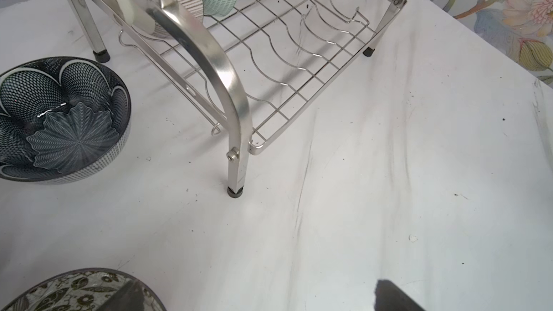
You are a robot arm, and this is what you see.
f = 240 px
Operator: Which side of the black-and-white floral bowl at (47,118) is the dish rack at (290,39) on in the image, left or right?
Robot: right
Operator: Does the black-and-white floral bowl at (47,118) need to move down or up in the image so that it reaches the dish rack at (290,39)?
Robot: up
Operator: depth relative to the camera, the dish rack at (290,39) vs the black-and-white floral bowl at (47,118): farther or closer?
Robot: farther
